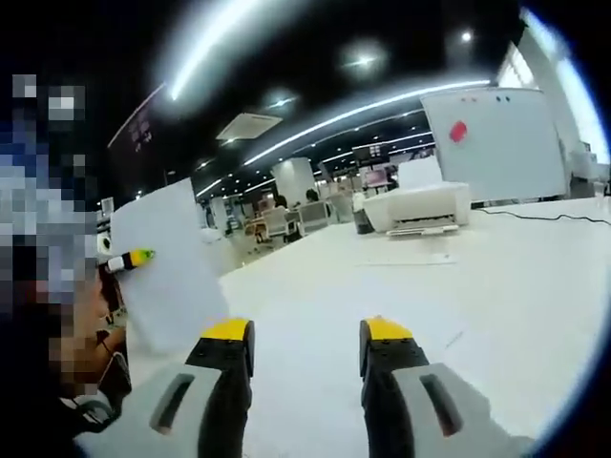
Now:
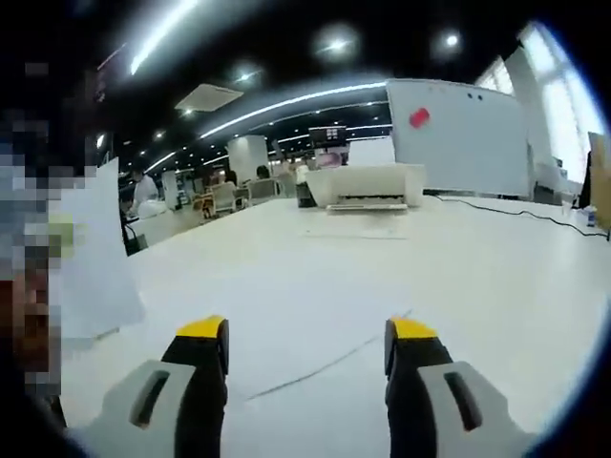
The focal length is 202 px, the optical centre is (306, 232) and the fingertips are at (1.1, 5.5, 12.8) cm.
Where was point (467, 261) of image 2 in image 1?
[511, 279]
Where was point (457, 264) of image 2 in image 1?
[503, 282]
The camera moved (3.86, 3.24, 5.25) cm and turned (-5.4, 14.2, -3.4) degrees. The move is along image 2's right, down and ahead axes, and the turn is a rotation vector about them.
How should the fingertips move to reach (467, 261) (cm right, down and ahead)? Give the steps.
Match in image 1: (511, 279)
Lens distortion: too large to triangulate
Depth ≈ 23.3 cm
Right of the camera ≈ 24.6 cm
Down from the camera ≈ 4.5 cm
Offset = (right, down, depth) − fingertips = (24.6, 4.5, 23.3) − (1.1, 5.5, 12.8) = (23.5, -1.0, 10.5) cm
Is that point where the fingertips would close? no
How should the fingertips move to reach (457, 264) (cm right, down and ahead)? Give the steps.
Match in image 1: (503, 282)
Lens distortion: too large to triangulate
Depth ≈ 23.3 cm
Right of the camera ≈ 22.3 cm
Down from the camera ≈ 4.8 cm
Offset = (right, down, depth) − fingertips = (22.3, 4.8, 23.3) − (1.1, 5.5, 12.8) = (21.2, -0.7, 10.5) cm
Is that point where the fingertips would close? no
